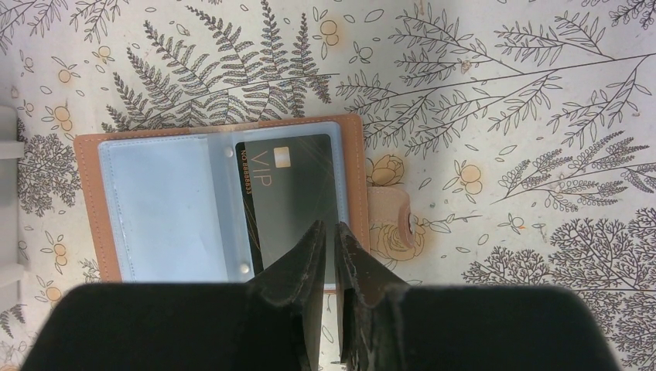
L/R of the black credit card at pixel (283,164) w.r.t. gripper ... left
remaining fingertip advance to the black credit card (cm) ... 5
